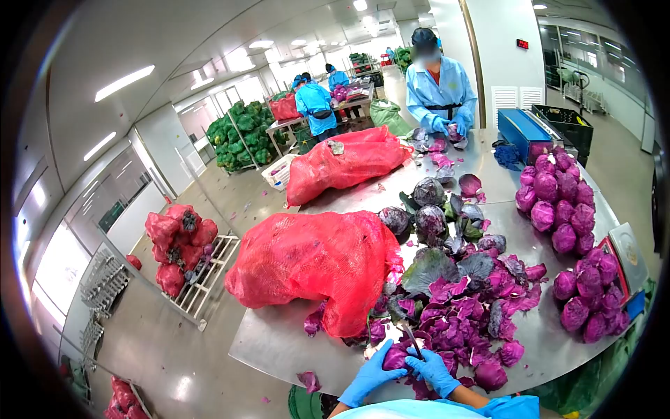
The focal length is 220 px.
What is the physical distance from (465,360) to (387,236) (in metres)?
0.50

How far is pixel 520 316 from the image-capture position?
40.3 cm

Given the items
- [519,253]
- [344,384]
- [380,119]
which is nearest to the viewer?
[344,384]

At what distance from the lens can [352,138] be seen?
117.7cm

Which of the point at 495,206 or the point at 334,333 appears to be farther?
the point at 495,206

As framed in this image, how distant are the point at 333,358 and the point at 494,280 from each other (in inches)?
21.33

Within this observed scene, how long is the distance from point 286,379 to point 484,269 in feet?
2.30

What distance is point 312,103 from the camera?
103.80 inches

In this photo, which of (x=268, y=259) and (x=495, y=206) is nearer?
(x=268, y=259)

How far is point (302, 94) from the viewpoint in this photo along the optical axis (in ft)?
8.61

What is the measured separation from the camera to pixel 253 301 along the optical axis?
65.7 cm

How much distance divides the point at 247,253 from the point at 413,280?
0.56 meters

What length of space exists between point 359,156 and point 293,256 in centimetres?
68.3

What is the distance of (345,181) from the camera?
3.719ft

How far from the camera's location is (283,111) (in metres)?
3.08

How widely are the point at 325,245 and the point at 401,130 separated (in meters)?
2.34

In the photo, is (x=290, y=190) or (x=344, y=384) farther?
(x=290, y=190)

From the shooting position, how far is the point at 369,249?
0.64m

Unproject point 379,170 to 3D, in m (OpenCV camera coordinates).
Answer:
(0.206, -0.192, 1.150)

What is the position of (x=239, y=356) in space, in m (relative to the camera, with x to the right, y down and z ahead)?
(-0.374, 0.557, 0.580)

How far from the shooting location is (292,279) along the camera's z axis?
21.83 inches

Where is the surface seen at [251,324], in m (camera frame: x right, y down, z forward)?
(-0.347, 0.460, 0.688)

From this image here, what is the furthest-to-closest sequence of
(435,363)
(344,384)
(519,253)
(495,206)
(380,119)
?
(380,119)
(495,206)
(519,253)
(344,384)
(435,363)
